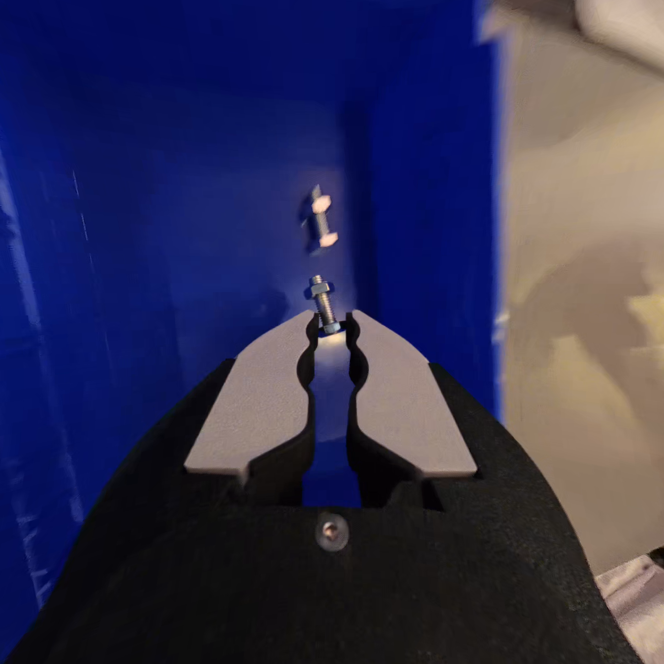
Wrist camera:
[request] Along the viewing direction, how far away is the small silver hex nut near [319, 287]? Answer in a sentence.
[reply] I'd say 0.137 m.
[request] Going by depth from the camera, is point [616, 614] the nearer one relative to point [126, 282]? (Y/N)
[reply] N
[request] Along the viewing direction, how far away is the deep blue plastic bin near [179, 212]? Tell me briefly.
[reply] 0.178 m or so.
